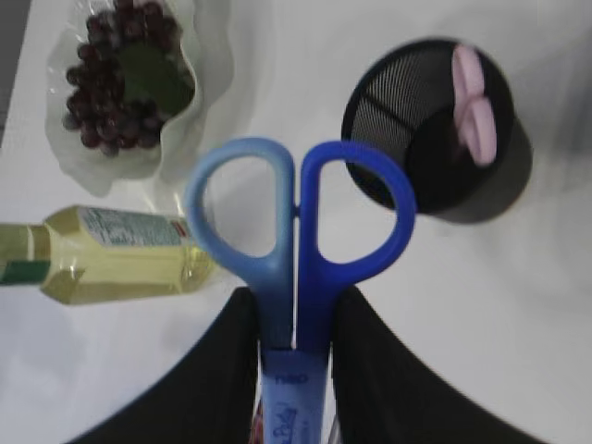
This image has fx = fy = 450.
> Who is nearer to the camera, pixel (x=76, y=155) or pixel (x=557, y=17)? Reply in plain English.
I'd say pixel (x=557, y=17).
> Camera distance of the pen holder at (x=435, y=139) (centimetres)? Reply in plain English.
Maybe 31.0cm.
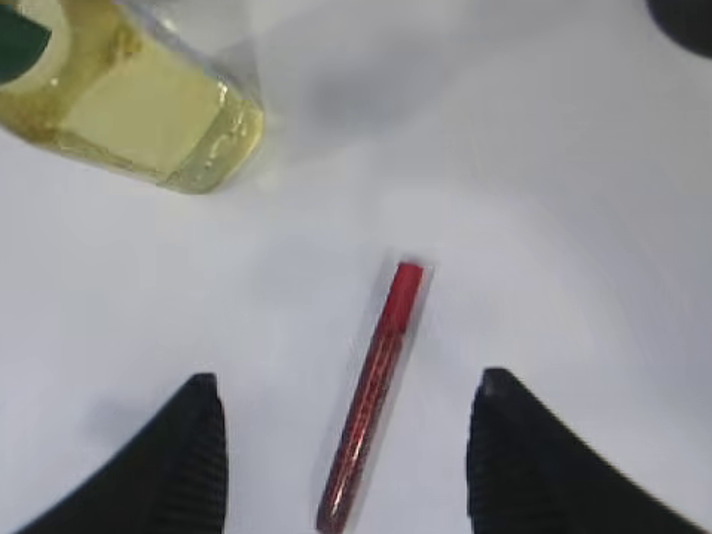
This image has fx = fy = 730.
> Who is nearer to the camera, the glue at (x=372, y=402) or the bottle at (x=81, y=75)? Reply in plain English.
I'd say the bottle.
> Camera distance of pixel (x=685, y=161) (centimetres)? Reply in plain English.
Maybe 31.4cm.
